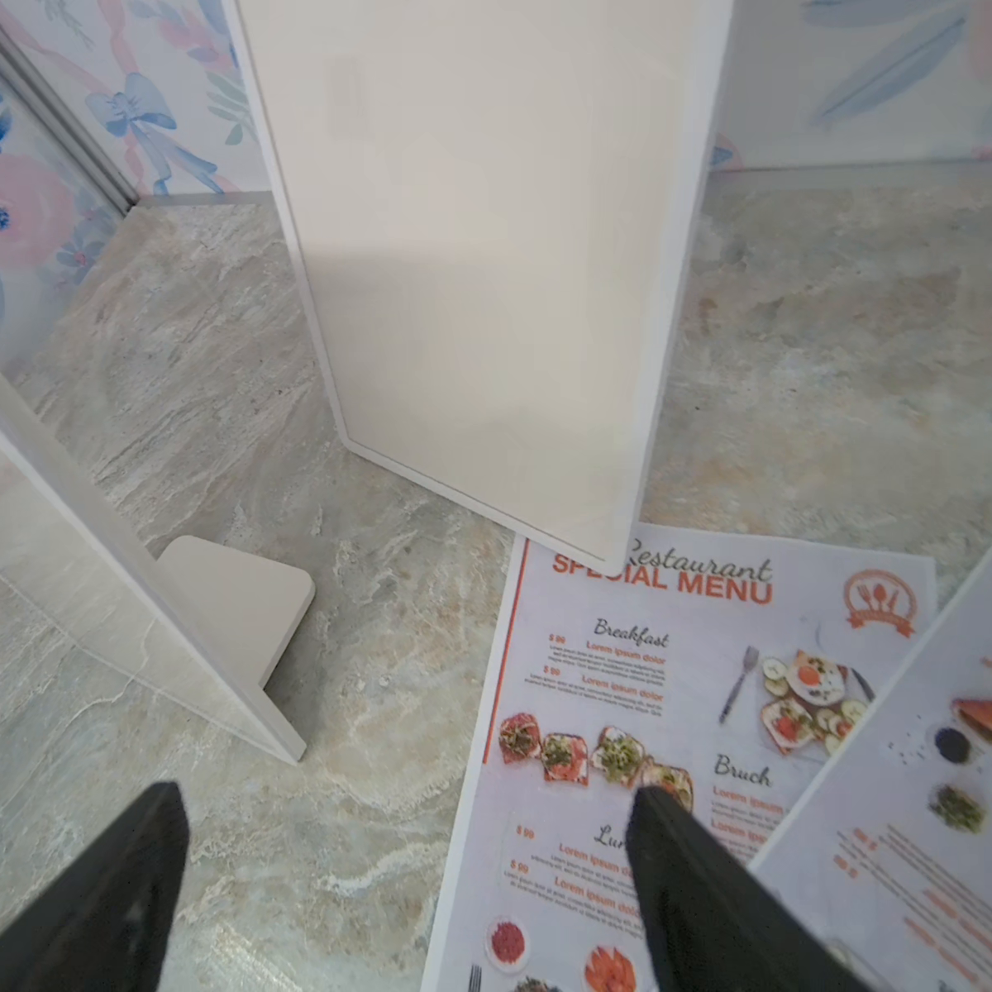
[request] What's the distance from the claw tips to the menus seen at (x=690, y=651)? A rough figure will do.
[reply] About 26 centimeters straight-line.
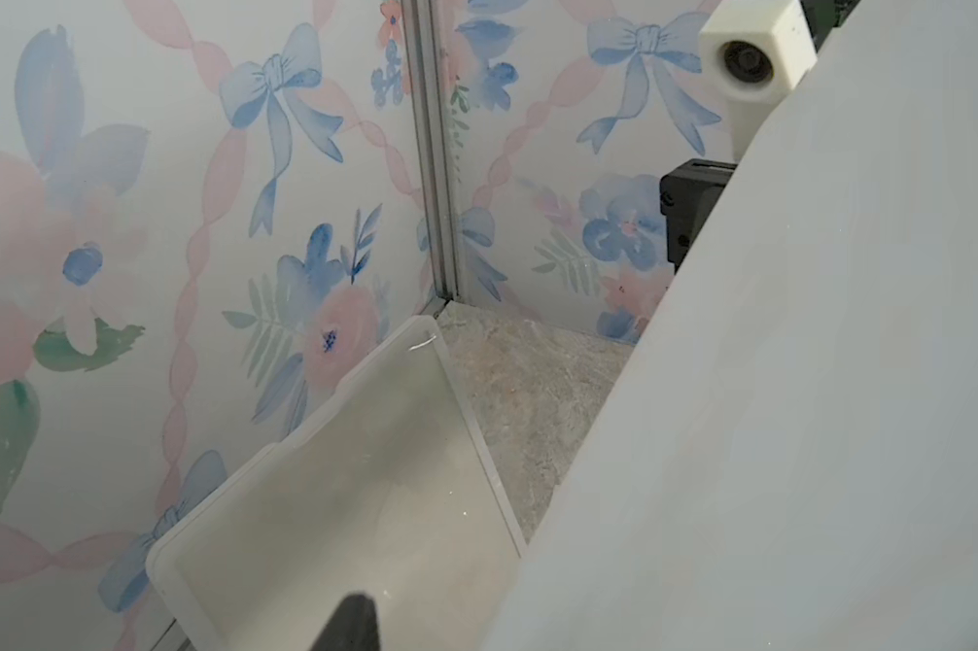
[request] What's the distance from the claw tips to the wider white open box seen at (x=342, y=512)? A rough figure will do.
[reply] About 36 centimeters straight-line.
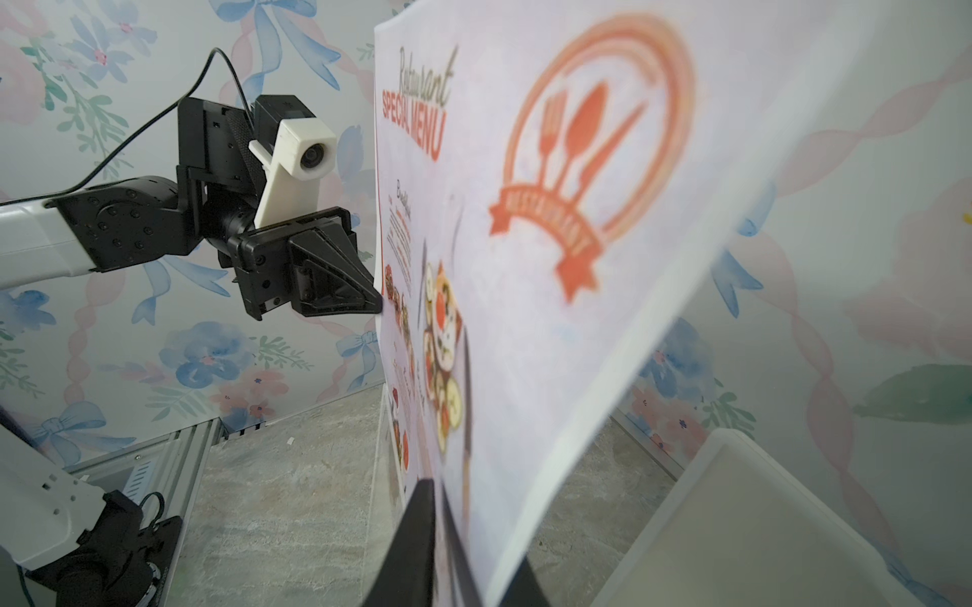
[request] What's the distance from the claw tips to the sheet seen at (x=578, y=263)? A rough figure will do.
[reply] About 7 centimeters straight-line.
